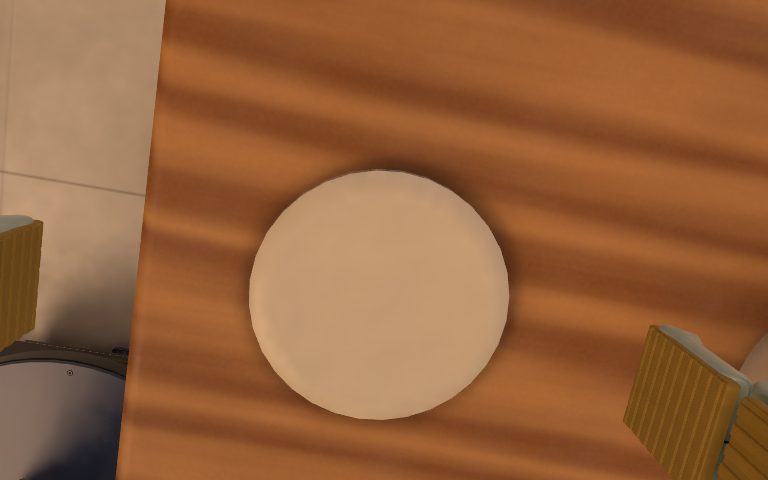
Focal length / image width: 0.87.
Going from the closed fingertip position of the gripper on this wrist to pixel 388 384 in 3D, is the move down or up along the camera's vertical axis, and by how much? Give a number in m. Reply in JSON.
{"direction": "down", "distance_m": 0.037}

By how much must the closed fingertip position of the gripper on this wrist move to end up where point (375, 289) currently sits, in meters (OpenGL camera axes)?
(0.007, 0.004, -0.083)

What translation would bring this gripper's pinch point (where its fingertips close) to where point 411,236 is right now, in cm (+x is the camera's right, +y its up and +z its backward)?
(2.2, 2.6, -7.8)

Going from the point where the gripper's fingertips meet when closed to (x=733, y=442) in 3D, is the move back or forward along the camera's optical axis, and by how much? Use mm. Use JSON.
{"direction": "back", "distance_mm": 43}

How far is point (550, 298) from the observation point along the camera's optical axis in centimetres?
29.3

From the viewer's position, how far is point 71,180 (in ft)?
3.69

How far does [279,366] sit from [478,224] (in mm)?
103

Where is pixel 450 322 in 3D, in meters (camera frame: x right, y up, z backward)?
(0.028, -0.035, -0.285)

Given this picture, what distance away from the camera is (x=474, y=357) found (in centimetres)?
28.8

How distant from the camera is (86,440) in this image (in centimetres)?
94.9

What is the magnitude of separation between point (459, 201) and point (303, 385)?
0.10 m

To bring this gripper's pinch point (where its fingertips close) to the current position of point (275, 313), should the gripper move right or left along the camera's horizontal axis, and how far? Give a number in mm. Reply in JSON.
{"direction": "left", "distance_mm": 35}

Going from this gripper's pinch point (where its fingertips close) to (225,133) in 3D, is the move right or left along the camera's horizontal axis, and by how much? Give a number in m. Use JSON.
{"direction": "left", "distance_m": 0.054}

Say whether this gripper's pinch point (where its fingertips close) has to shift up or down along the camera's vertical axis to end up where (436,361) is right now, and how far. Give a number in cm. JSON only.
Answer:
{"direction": "down", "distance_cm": 2.7}

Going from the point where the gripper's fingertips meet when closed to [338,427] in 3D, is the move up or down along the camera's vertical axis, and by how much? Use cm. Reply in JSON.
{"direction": "down", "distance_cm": 5.9}

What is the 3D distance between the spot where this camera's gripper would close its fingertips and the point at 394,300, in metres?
0.09

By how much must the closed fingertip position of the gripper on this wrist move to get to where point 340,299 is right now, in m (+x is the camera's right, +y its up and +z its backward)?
(-0.008, 0.000, -0.083)

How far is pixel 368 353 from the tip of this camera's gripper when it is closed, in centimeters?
9.2

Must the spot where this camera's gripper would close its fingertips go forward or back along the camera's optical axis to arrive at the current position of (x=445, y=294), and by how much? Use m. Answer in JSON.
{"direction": "forward", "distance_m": 0.084}

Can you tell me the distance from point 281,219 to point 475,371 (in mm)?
106
